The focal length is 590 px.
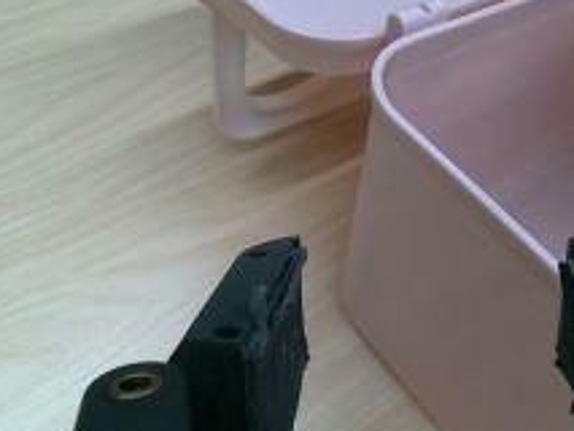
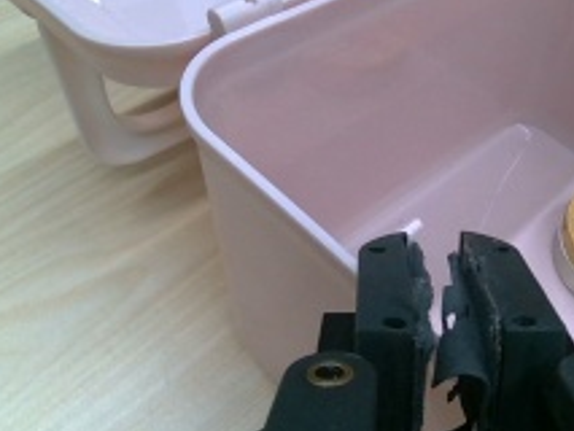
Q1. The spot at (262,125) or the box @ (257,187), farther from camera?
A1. The spot at (262,125).

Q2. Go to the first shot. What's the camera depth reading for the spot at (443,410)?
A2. Depth: 22 cm.

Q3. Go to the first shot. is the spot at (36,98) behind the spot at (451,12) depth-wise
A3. Yep.

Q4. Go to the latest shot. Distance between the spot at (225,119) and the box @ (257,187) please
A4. Roughly 6 cm in a straight line.

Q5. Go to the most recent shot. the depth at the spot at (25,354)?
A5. About 24 cm from the camera.

